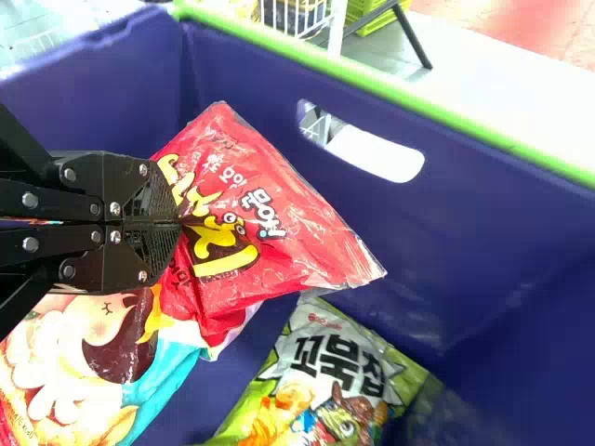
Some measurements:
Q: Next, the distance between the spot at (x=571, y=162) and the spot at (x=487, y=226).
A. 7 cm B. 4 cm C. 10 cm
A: A
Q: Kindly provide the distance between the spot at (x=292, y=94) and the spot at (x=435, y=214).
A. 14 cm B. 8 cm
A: A
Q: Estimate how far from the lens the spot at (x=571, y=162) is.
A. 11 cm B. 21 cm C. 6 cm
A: B
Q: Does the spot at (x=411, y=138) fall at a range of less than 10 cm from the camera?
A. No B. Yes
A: A
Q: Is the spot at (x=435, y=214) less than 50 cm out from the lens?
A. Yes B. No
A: A
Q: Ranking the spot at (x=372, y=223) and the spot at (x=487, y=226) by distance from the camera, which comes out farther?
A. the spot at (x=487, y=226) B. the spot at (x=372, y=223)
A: B
